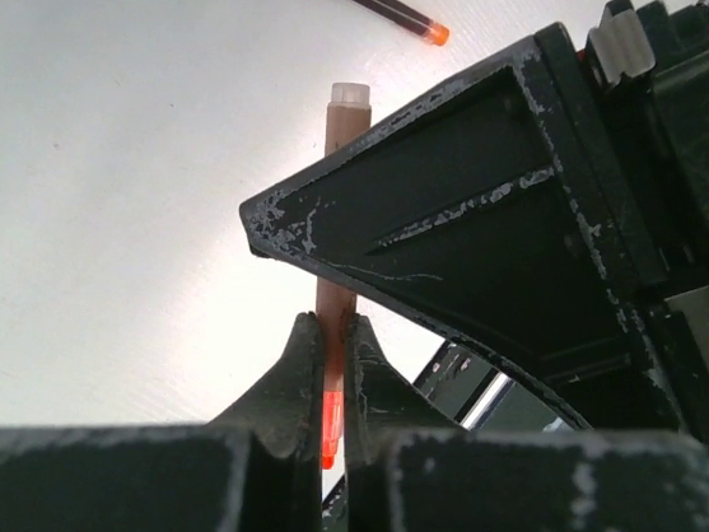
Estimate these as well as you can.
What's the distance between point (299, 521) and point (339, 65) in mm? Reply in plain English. The Euclidean distance from point (299, 521) to point (339, 65) measures 234 mm.
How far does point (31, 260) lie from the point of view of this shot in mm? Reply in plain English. Along the camera's viewing axis, point (31, 260) is 230 mm out.
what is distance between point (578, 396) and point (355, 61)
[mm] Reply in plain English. In the real scene, point (578, 396) and point (355, 61) are separated by 201 mm, point to point.
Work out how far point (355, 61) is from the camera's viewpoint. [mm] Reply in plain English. Seen from the camera, point (355, 61) lies at a depth of 260 mm.
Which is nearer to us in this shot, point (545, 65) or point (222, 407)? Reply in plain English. The nearer to the camera, of point (545, 65) and point (222, 407), is point (545, 65).
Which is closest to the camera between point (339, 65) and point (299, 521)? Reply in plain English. The nearer to the camera, of point (339, 65) and point (299, 521), is point (299, 521).
